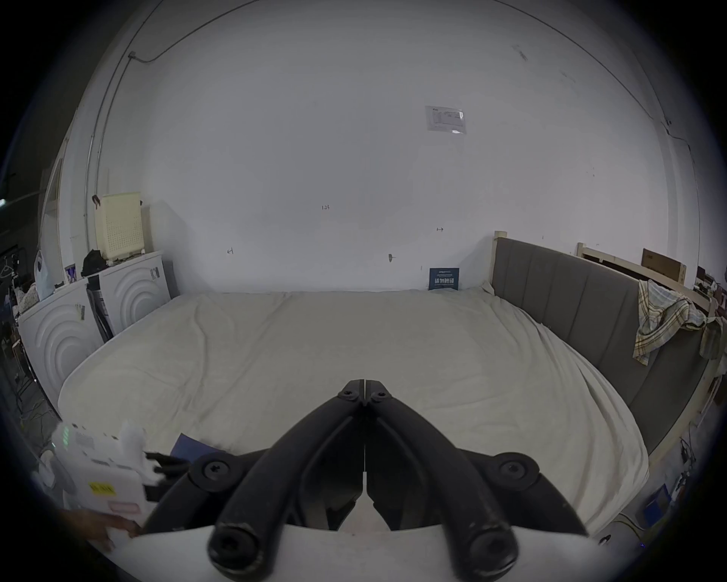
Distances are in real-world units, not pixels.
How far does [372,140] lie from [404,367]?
1.081m

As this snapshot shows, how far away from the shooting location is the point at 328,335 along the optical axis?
0.723 m

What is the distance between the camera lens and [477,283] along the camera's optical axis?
117.9 centimetres

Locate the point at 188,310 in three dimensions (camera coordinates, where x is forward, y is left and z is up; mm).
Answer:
(903, 939, -102)

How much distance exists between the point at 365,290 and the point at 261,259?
0.646 metres

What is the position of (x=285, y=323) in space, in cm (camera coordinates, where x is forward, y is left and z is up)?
(80.9, 30.9, -12.5)

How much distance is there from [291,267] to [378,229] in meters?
0.534

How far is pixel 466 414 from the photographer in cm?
38.1

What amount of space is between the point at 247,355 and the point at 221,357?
91mm

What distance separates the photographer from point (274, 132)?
93.9 centimetres

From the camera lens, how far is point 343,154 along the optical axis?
985 millimetres

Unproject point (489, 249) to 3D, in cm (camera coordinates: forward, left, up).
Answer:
(111.2, -73.7, 24.4)

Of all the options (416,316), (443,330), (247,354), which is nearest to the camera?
(247,354)

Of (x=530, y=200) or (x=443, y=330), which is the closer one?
(x=443, y=330)

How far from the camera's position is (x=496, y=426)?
0.333 meters

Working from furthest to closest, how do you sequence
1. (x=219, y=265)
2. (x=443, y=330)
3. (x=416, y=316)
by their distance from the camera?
1. (x=219, y=265)
2. (x=416, y=316)
3. (x=443, y=330)

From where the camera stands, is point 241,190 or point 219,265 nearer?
point 241,190

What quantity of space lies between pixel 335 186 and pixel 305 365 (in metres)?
0.899

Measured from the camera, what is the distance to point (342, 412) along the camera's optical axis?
0.263 feet

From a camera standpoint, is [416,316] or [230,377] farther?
[416,316]

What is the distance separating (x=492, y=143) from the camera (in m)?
0.904

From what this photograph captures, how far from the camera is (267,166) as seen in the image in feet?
3.310

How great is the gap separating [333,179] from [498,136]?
1019mm
